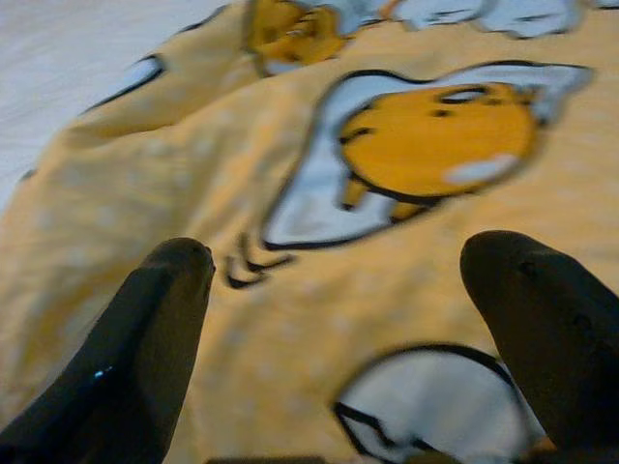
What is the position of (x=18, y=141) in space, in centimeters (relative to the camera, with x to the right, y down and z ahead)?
(-30.0, -9.4, 40.3)

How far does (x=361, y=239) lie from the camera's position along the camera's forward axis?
22.4 cm

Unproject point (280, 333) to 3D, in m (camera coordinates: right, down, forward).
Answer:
(-0.015, 0.055, 0.211)

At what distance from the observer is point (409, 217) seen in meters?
0.228

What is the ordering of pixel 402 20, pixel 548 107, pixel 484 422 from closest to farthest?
1. pixel 484 422
2. pixel 548 107
3. pixel 402 20

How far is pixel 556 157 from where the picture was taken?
23.5cm

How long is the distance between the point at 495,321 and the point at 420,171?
16.9 centimetres

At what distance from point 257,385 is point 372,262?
9.0 cm

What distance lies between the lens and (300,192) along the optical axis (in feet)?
0.810

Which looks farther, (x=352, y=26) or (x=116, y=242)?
(x=352, y=26)

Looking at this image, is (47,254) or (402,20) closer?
(47,254)

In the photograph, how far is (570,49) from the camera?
31.4cm

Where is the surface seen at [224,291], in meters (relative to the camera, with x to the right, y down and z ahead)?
(-0.048, 0.034, 0.223)

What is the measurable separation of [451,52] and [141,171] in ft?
0.900

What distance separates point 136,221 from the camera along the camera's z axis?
230 mm

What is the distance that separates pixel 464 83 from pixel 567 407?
0.283 m

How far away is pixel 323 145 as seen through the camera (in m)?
0.268

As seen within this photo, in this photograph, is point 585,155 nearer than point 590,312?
No

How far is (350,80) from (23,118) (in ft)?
1.247

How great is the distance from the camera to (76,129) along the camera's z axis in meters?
0.226

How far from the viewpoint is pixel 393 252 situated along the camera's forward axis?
217 millimetres

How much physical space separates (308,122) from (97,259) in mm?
162

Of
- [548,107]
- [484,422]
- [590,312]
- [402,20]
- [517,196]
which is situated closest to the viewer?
[590,312]
